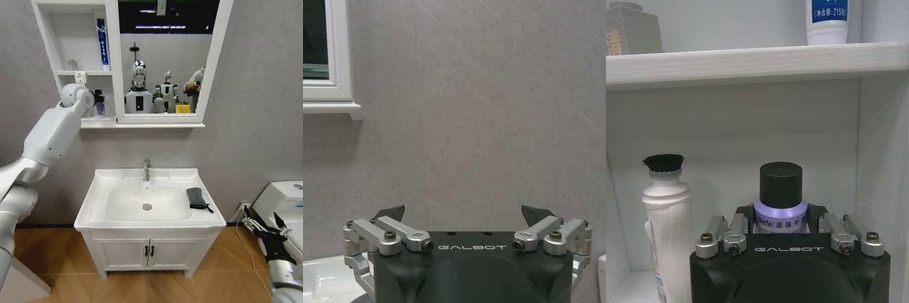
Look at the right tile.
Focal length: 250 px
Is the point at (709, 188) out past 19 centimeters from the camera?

yes

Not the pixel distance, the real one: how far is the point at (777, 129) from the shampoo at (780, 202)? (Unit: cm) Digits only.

9.2

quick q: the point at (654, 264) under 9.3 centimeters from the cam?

no

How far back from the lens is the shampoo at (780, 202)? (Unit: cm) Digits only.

19.6

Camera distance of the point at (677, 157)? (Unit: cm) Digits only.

21.2

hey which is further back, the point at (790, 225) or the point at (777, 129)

point at (777, 129)

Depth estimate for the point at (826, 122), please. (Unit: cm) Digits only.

25.8

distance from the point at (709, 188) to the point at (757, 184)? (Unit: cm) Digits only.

5.4

